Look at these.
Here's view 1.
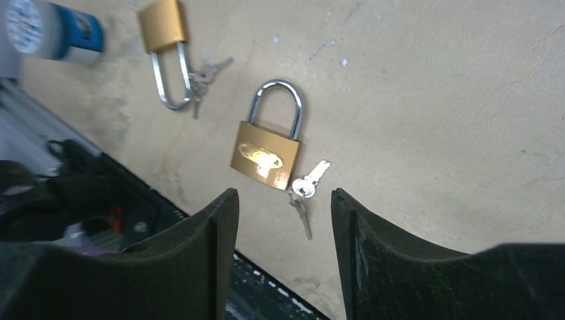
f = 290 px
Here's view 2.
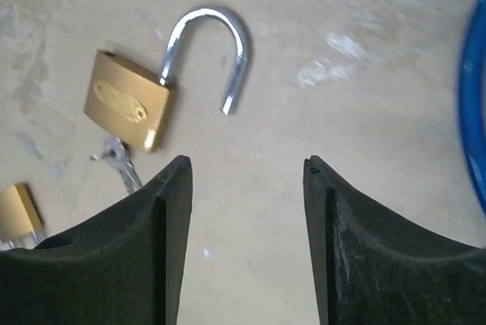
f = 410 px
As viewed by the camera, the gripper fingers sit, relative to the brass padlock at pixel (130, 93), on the right.
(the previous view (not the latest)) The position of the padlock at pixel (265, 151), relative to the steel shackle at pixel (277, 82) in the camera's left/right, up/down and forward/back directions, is 12 mm left, 64 mm down and 8 mm forward.
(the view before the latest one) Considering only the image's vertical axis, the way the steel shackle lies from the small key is up.
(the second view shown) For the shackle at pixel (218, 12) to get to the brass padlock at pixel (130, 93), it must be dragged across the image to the left.
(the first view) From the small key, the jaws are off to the left as seen in the photo.
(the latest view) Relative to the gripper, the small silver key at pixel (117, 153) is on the left.
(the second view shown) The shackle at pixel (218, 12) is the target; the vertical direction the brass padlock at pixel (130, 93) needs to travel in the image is up.
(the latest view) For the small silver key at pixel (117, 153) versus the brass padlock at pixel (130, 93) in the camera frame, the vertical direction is down.
